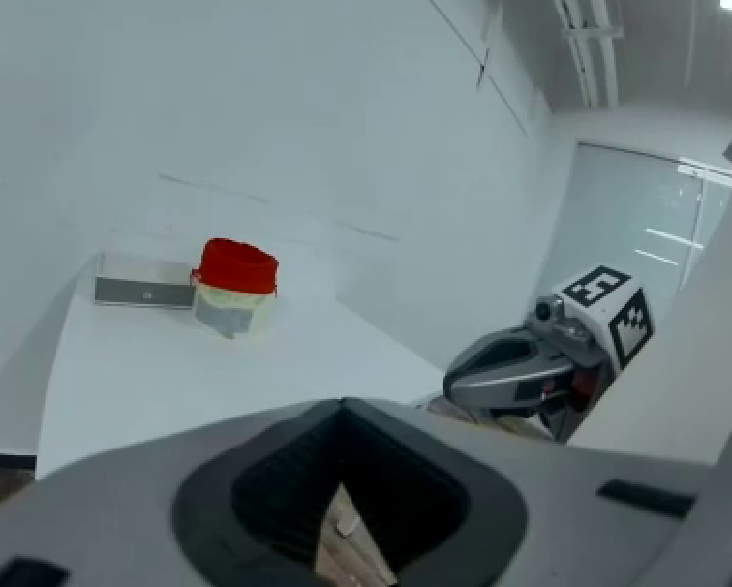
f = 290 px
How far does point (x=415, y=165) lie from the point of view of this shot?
121 centimetres
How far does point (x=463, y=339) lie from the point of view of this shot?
217 centimetres
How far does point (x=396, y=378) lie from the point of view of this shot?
73 centimetres
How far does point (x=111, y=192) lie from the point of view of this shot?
54 centimetres
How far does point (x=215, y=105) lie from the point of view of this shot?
62 centimetres
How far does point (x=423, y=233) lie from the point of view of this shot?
140 centimetres
